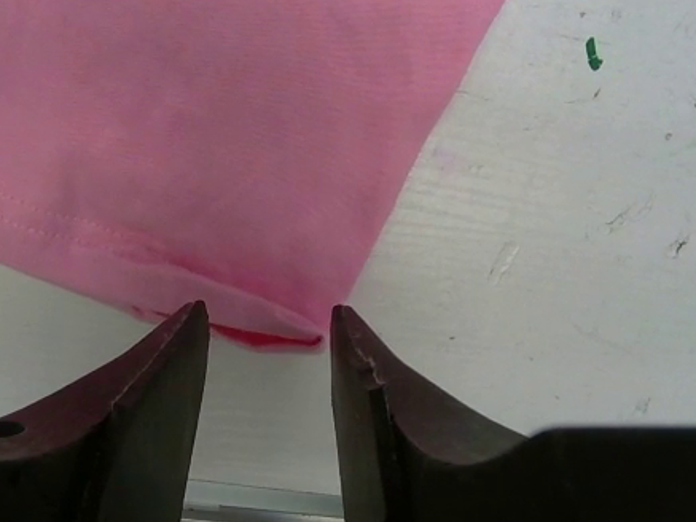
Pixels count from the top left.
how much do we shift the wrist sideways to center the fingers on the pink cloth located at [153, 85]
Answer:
3.0 cm to the left
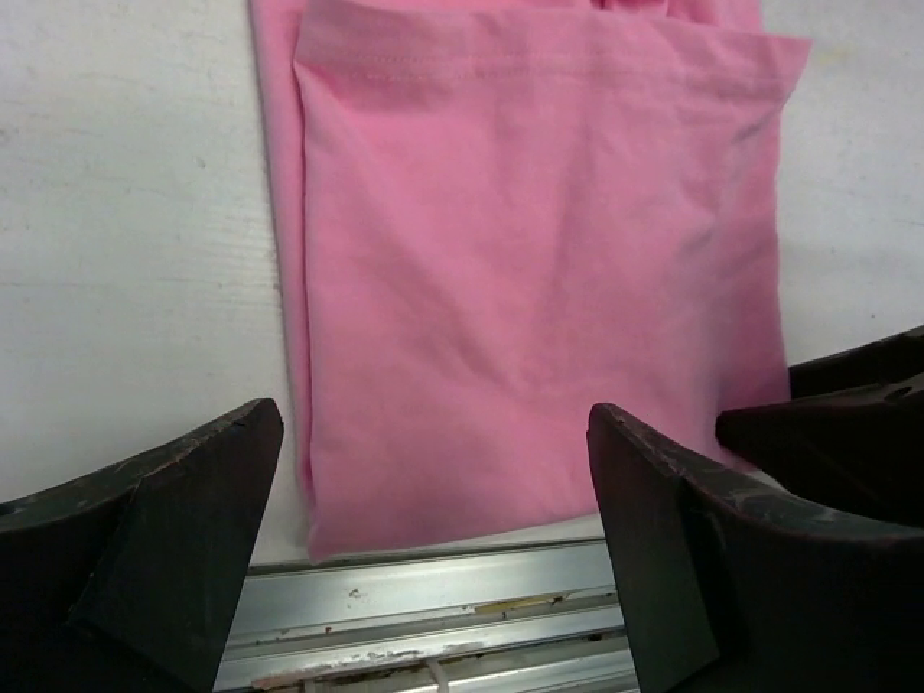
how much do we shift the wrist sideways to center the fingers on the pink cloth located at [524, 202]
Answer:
3.2 cm to the right
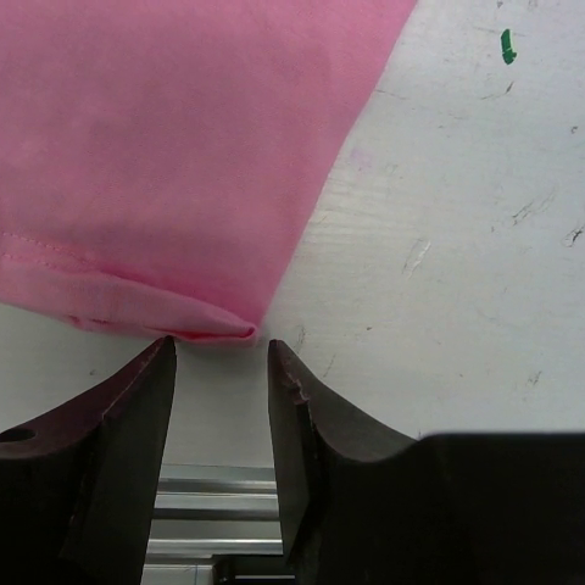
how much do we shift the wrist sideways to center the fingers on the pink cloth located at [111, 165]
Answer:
2.9 cm to the left
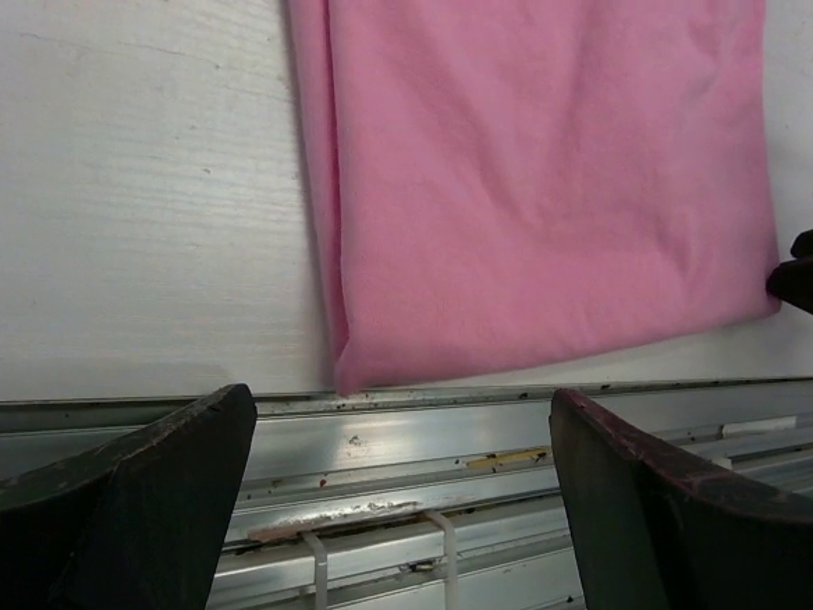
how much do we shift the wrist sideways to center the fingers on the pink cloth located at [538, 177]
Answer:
4.8 cm to the right
